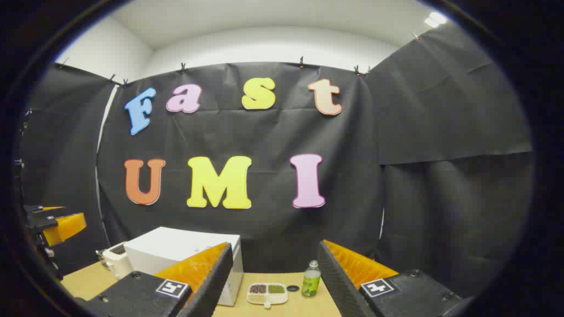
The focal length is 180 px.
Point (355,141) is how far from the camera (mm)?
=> 969
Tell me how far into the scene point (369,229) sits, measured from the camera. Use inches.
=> 33.6
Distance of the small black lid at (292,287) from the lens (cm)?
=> 53.9
